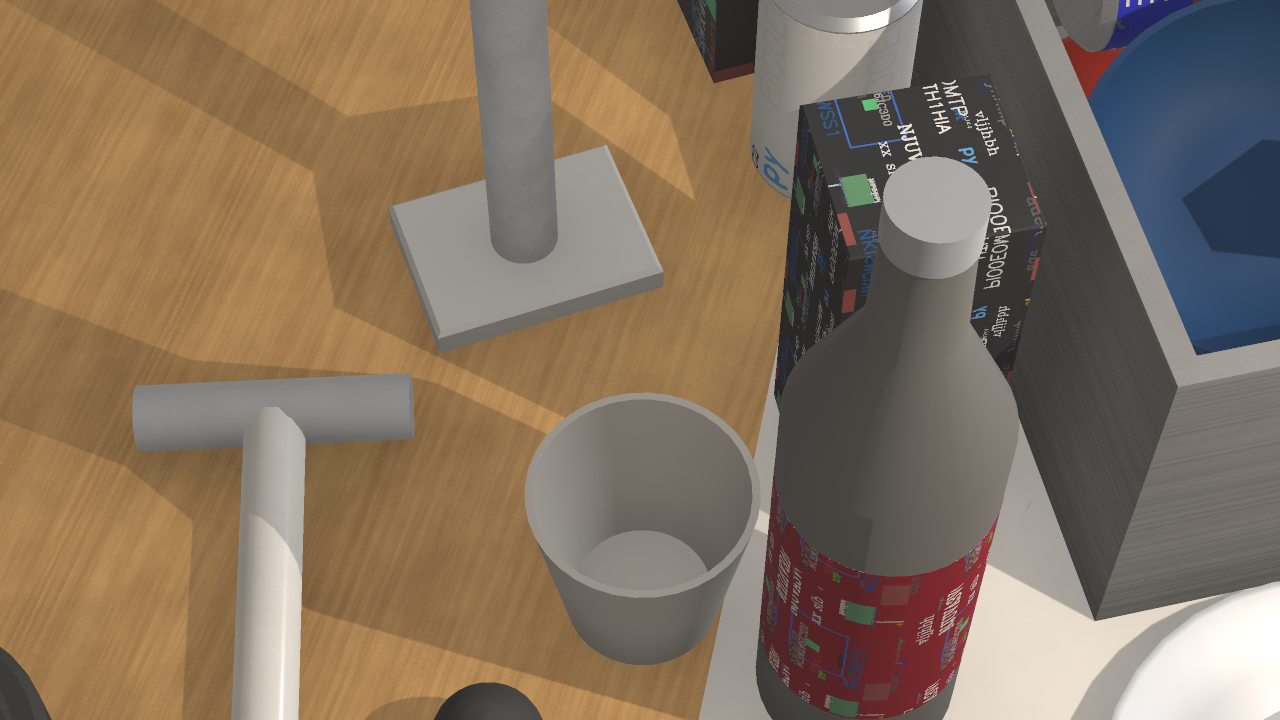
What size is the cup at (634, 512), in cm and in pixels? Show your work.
Real span ≈ 9.9 cm
Edge pixels: (581, 636), (684, 399)
Span in the image = √((684 - 581)² + (636 - 399)²) = 258 px
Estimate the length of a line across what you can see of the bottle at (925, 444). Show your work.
Real span ≈ 7.4 cm
Edge pixels: (778, 430), (1014, 453)
Span in the image = √((1014 - 778)² + (453 - 430)²) = 237 px
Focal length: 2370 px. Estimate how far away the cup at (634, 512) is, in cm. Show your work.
Depth = focal length × real span / span in the image = 2370 × 9.9 / 258 = 90.9 cm
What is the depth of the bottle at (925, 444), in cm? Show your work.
Depth = focal length × real span / span in the image = 2370 × 7.4 / 237 = 74.0 cm
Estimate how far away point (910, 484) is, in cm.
72.5
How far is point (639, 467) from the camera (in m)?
0.911
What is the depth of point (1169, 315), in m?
0.794
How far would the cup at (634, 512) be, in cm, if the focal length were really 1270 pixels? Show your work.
Depth = focal length × real span / span in the image = 1270 × 9.9 / 258 = 48.7 cm
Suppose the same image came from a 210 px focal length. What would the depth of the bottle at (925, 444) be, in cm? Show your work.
Depth = focal length × real span / span in the image = 210 × 7.4 / 237 = 6.6 cm
